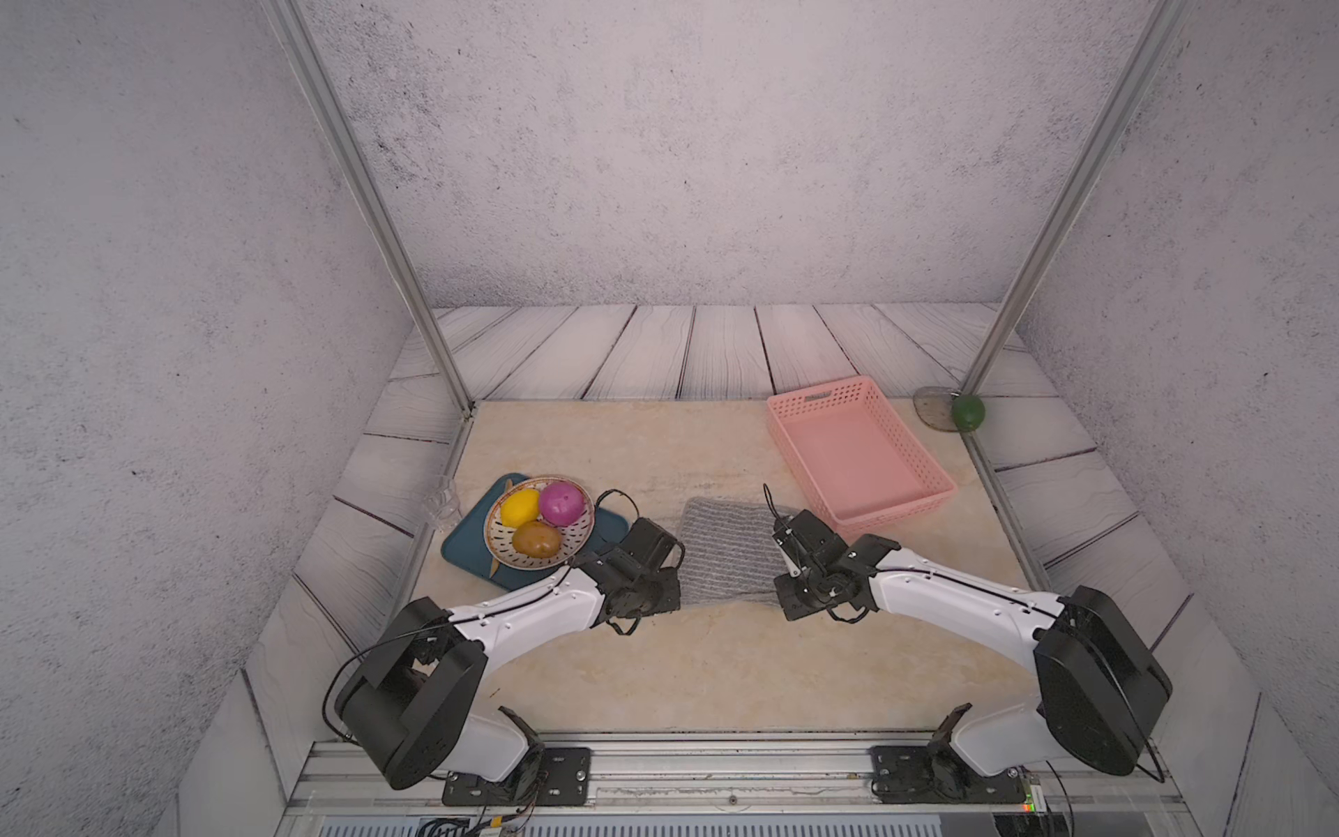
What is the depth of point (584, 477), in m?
1.102
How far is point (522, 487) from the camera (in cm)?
103.6
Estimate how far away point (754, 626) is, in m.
0.893
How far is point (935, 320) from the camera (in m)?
1.111
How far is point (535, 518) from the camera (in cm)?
99.9
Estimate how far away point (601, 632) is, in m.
0.889
